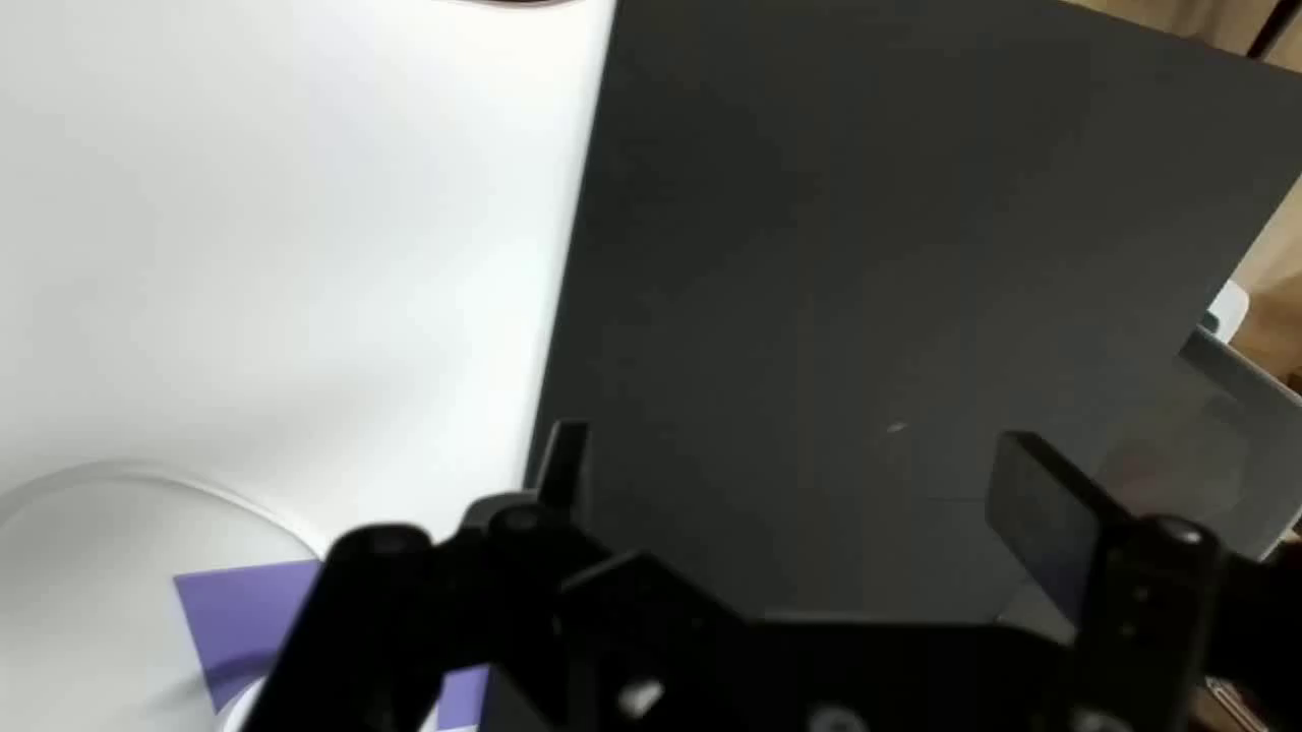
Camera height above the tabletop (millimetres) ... 455
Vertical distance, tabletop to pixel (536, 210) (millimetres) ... 0
